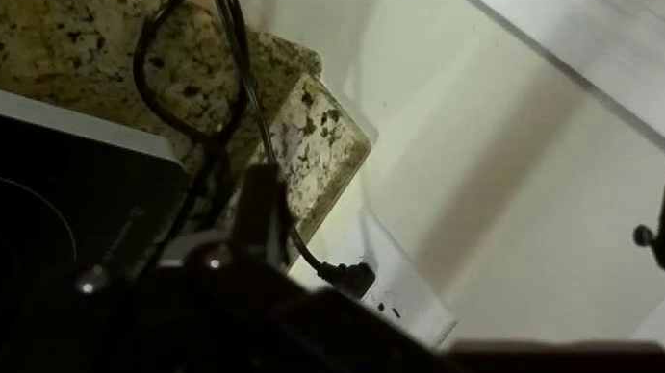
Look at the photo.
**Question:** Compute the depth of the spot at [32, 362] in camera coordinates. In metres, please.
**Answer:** I'd estimate 0.092 metres.

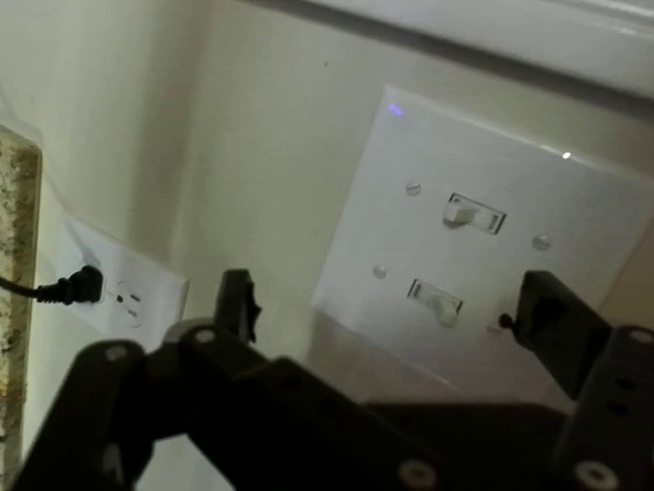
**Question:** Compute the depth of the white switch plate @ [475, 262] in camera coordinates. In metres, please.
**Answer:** I'd estimate 0.236 metres.

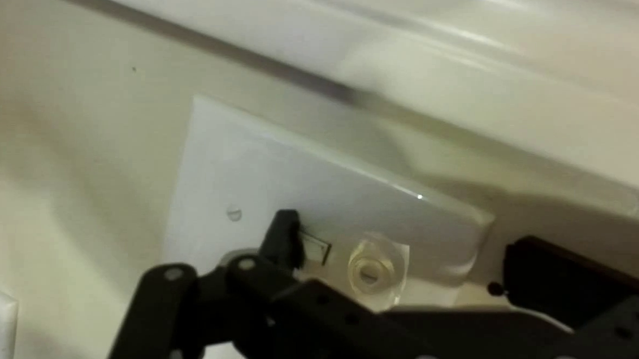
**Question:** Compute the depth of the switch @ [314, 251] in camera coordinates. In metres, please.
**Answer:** I'd estimate 0.157 metres.

